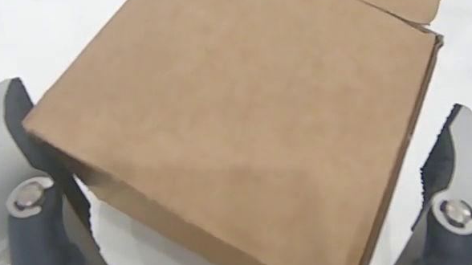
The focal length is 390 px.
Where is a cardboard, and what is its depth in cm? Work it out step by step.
Pixel: (243, 108)
Edge pixels: (103, 28), (402, 160)
Apparent size = sqrt((402 - 103)^2 + (160 - 28)^2) = 327 px
True size ≈ 8.5 cm
Distance = focal length * true size / apparent size = 390 * 8.5 / 327 = 10.1 cm
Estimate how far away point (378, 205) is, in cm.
8.9
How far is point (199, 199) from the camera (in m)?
0.086
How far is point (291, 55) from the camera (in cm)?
10.5
